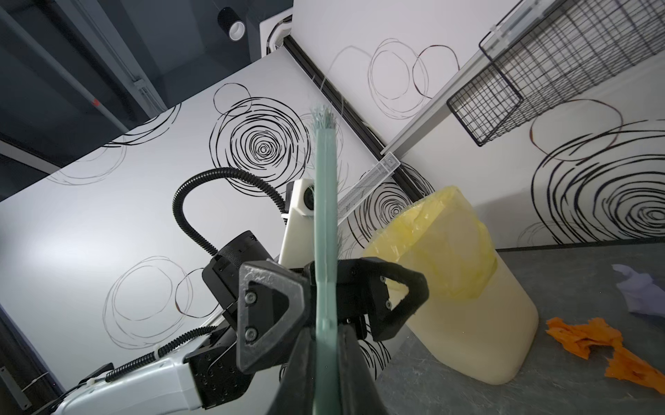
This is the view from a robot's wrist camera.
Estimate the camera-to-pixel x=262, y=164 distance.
0.744 metres
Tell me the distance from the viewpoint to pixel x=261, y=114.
0.770 metres
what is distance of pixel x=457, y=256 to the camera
0.376 metres
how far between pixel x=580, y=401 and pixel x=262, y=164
0.782 metres
